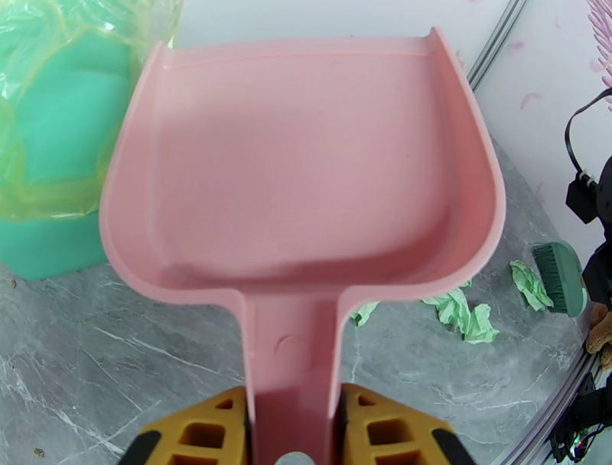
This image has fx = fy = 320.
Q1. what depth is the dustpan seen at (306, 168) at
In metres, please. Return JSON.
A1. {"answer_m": 0.120}

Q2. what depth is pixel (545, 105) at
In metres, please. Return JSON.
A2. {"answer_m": 0.531}

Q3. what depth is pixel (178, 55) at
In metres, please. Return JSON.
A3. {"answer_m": 0.132}

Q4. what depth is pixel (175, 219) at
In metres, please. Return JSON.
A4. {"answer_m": 0.120}

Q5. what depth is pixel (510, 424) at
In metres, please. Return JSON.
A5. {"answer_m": 0.279}

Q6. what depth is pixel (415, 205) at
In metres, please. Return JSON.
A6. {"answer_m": 0.115}

